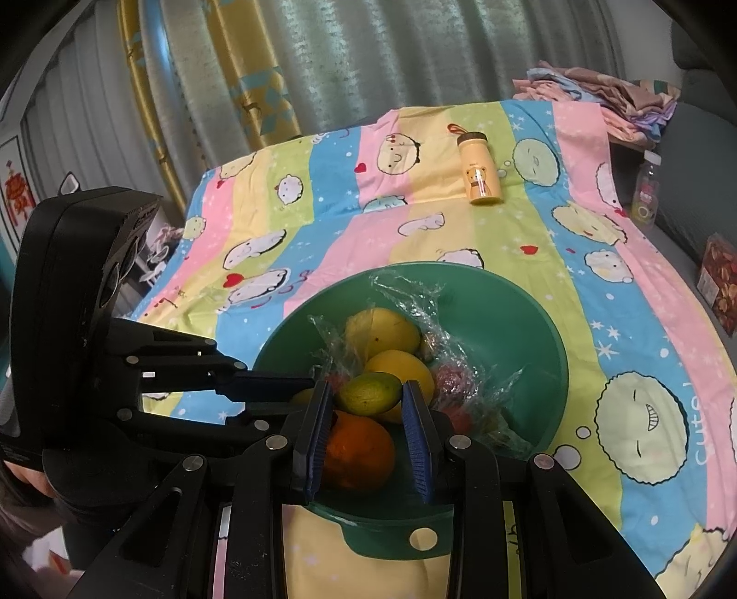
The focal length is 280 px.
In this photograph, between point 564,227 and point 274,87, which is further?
point 274,87

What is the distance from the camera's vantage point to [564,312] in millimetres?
249

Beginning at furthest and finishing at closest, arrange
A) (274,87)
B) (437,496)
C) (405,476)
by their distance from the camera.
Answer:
1. (274,87)
2. (405,476)
3. (437,496)

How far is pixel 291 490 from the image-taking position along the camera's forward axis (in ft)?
0.214

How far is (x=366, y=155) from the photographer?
0.551 m

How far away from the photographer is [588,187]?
42.2 cm

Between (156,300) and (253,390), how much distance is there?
0.580 meters

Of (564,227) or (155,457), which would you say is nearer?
(155,457)

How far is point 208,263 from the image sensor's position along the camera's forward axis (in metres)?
0.608

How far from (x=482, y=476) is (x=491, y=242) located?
0.369 metres

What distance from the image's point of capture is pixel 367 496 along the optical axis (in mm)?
155

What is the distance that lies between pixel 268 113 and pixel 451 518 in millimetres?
1218

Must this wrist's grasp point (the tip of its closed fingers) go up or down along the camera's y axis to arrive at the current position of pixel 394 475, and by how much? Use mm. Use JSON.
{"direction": "down", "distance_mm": 75}

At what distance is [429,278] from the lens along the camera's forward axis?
0.773 feet

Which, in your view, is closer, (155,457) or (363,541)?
(155,457)

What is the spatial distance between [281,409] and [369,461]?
5.9 centimetres

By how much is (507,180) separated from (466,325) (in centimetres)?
43.0

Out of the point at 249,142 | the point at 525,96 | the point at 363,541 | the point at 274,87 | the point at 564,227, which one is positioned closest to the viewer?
the point at 363,541

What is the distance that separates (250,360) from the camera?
1.053ft

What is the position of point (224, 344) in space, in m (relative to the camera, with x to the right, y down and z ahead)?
(-0.195, 0.040, 0.354)

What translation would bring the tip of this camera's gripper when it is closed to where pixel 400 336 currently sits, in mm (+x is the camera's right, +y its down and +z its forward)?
(27, -20, 99)

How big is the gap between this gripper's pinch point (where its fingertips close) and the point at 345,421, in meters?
0.040

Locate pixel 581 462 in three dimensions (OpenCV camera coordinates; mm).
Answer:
(155, 106, 140)

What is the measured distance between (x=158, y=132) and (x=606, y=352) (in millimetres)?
1592

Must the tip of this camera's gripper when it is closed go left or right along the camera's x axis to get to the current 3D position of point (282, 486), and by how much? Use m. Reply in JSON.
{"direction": "left", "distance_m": 0.024}

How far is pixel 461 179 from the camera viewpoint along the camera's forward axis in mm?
516

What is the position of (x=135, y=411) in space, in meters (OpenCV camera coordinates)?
(-0.092, 0.038, 0.081)
